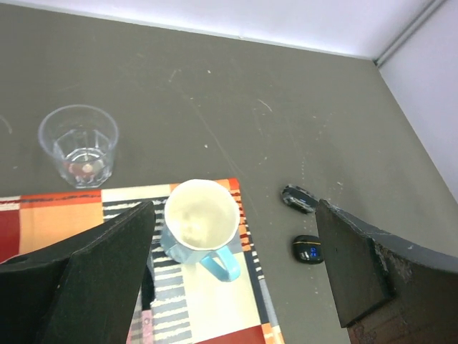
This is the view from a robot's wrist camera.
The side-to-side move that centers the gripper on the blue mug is 0.042 m to the left.
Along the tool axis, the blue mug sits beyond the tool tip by 0.105 m.
